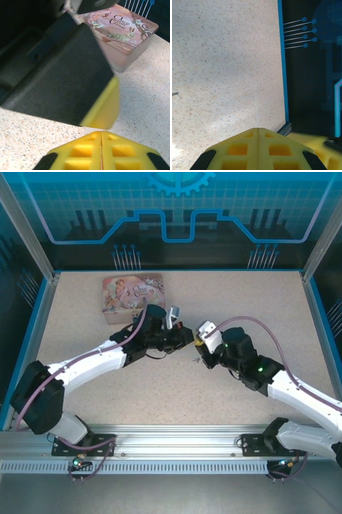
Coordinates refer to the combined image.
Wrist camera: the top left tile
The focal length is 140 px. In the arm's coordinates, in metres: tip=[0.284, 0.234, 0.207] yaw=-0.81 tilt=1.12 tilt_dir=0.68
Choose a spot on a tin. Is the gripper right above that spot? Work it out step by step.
Tin: at (122, 26)
Going straight down, the gripper lands at: (101, 137)
Gap right in the picture ≈ 0.077 m
Gap up in the picture ≈ 0.338 m
Picture right, in the arm's axes = (cos(yaw), sin(yaw)) = (cos(-0.81), sin(-0.81)) = (0.689, -0.724)
Picture up, in the arm's axes = (-sin(yaw), cos(yaw)) = (0.724, 0.689)
Move = gap right · picture right + gap up · picture up = 0.077 · (0.689, -0.724) + 0.338 · (0.724, 0.689) = (0.298, 0.177) m
New position = tip + move = (0.284, 0.234) + (0.298, 0.177) = (0.582, 0.411) m
Distance to move = √(0.298² + 0.177²) = 0.347 m
Lined up (within 0.02 m)? 0.347 ≥ 0.02, so no
